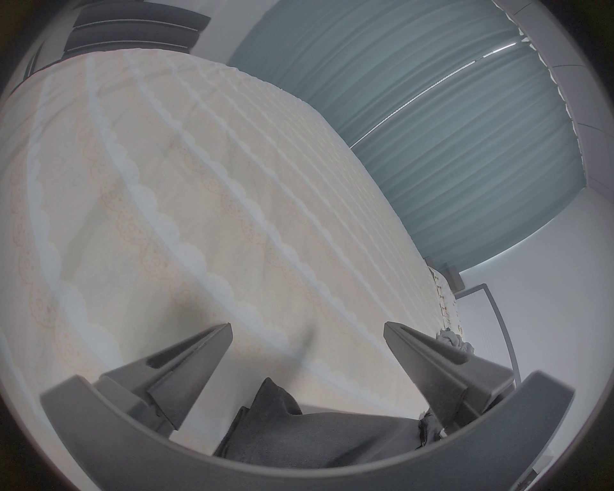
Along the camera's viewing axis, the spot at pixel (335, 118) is 114.6 centimeters out.
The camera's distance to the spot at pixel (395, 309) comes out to 31.2 centimeters.
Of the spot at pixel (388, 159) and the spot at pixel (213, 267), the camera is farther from the spot at pixel (388, 159).
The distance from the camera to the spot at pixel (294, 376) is 11.5 centimeters.
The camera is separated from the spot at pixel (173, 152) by 11.9 centimeters.
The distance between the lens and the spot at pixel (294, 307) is 14.9 centimeters.
